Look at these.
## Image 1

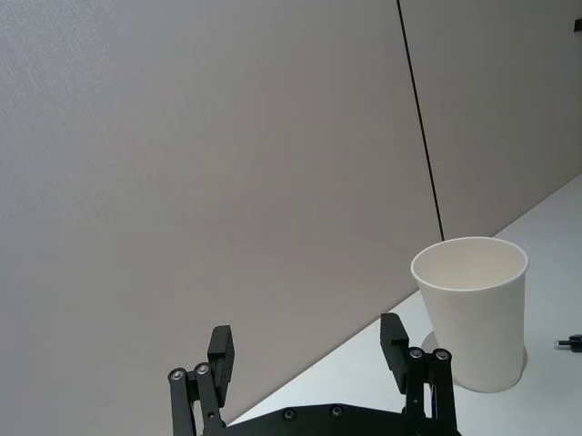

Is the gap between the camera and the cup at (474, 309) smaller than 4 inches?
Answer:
no
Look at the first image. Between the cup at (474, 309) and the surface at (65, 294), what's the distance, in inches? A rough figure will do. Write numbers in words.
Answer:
twelve inches
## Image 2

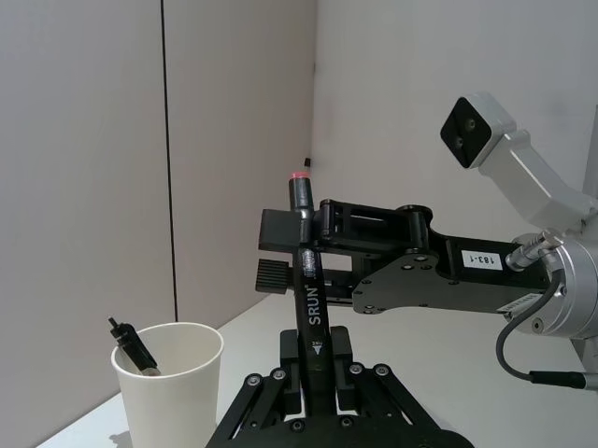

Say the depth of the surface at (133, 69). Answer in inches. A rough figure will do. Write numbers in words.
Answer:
sixteen inches
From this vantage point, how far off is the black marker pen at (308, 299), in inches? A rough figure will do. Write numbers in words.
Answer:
six inches
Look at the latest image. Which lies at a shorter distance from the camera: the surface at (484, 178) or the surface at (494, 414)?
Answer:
the surface at (494, 414)
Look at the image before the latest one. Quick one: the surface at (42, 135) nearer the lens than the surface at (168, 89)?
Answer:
yes
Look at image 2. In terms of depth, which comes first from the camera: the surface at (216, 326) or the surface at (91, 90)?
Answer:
the surface at (91, 90)
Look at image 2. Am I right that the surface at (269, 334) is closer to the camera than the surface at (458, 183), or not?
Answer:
yes
